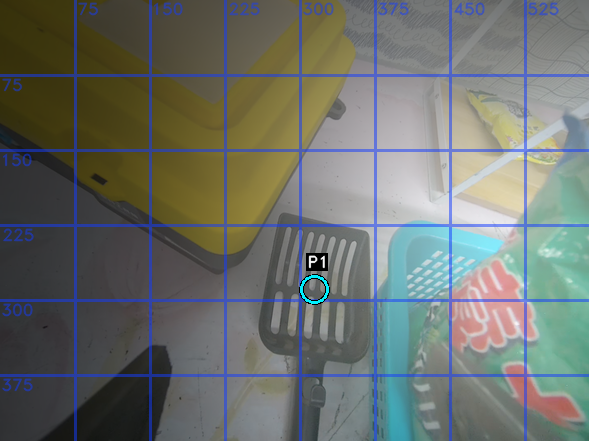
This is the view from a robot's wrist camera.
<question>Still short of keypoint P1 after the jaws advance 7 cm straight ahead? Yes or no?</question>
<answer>Yes</answer>
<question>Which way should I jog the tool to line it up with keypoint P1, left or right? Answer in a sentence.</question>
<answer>In the photo, keypoint P1 is found to the right of the gripper.</answer>
